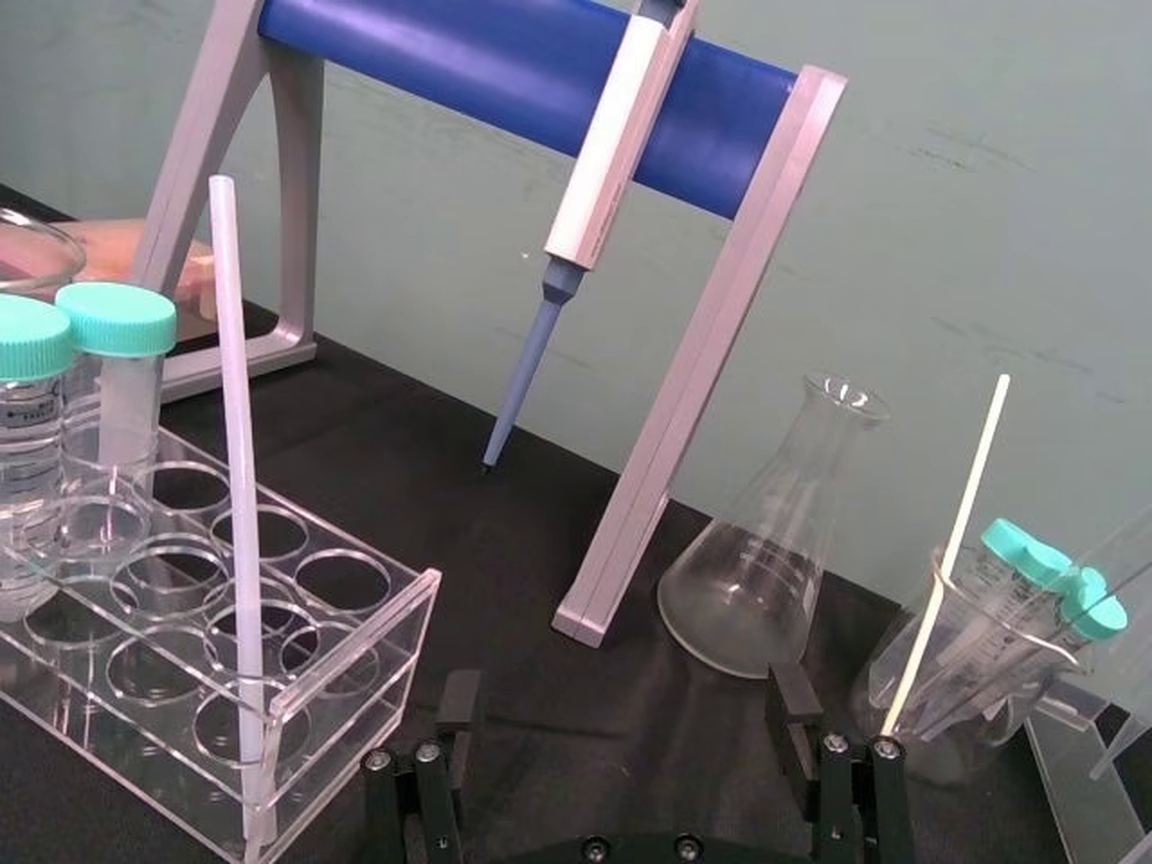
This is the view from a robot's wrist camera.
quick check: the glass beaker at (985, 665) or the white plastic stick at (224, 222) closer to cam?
white plastic stick
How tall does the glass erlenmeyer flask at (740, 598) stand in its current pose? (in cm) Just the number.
14.6
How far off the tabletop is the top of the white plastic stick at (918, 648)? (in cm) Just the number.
16.7
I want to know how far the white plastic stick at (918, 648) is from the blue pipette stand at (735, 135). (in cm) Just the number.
24.6
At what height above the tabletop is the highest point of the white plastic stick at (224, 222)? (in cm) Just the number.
17.4
